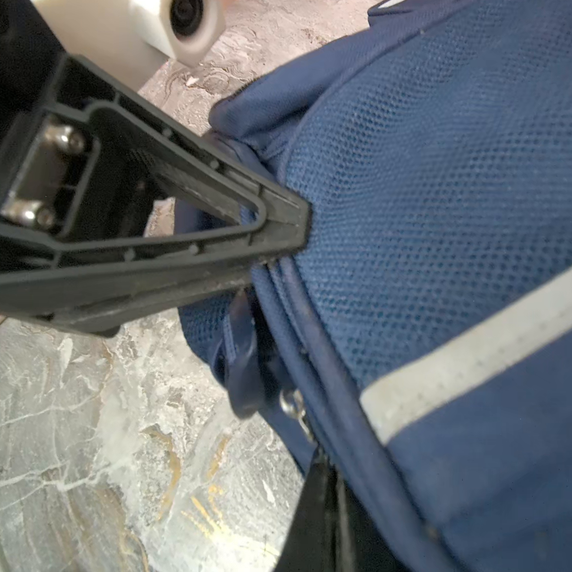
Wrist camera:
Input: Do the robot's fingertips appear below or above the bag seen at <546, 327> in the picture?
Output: below
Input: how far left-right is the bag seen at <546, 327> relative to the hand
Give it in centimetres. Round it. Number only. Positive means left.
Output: -4
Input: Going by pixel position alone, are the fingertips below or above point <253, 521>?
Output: above
